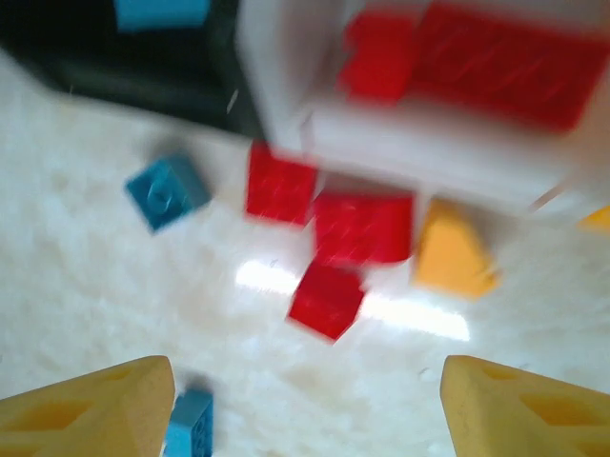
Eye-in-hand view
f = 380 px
Relative to the end effector, the red lego seen at x=329, y=294 falls on the right.
The fingertips would draw even with the red lego seen at x=329, y=294 after a forward move of 7.9 centimetres.
The forward offset of the orange-yellow sloped brick seen at x=454, y=264 from the gripper's fingertips along the gripper's axis is 6.5 centimetres.
Along the gripper's pointing direction, the red two-stud brick seen at x=360, y=230 lies ahead of the fingertips by 9.0 centimetres.
